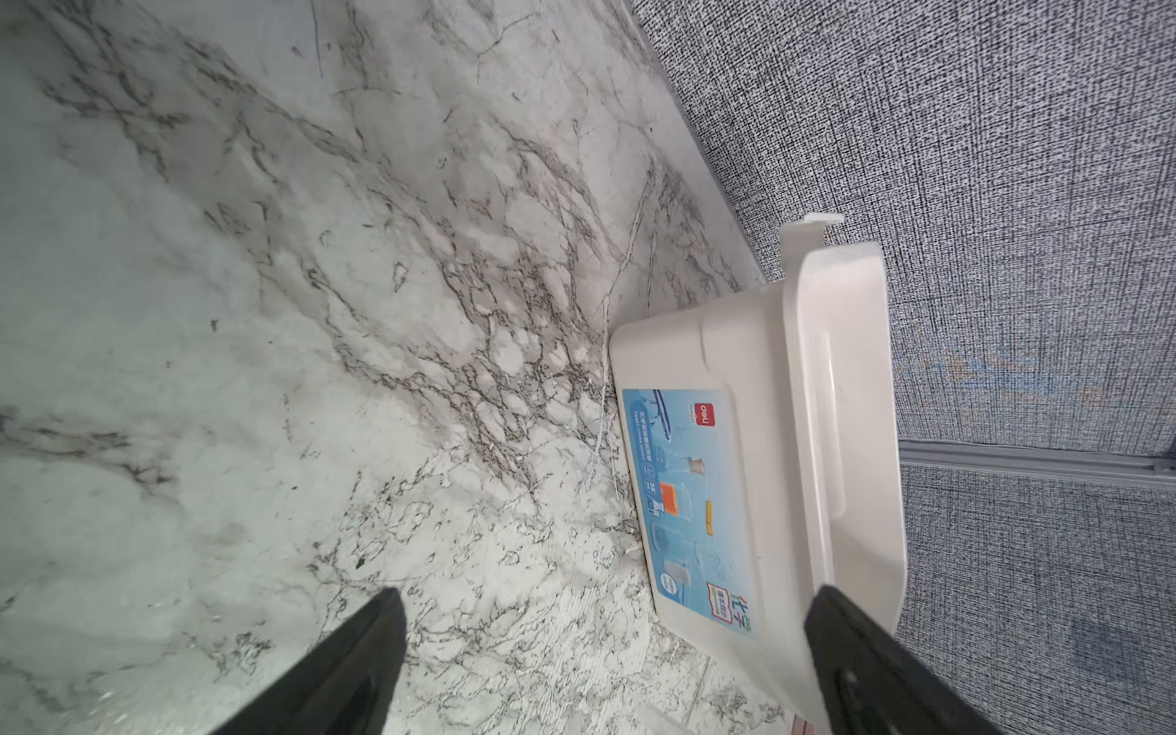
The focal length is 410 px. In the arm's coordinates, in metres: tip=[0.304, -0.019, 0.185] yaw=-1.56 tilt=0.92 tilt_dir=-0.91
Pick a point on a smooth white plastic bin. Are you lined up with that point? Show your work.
Smooth white plastic bin: pixel (753, 381)
Spot straight below the gripper: (353, 490)
Gap right in the image ≈ 0.180 m
Gap up in the image ≈ 0.055 m
Image right, in the arm's axes = (cos(yaw), sin(yaw)) = (cos(-1.56), sin(-1.56)) = (0.011, -1.000)
Image up, in the arm's axes = (-sin(yaw), cos(yaw)) = (1.000, 0.011)
Move = gap right · image right + gap up · image up = 0.180 · (0.011, -1.000) + 0.055 · (1.000, 0.011) = (0.057, -0.179) m
Target = tip + move = (0.304, -0.019) + (0.057, -0.179) = (0.361, -0.198) m
Length of the move = √(0.057² + (-0.179)²) = 0.188 m
Lined up (within 0.02 m)? 0.188 ≥ 0.02, so no
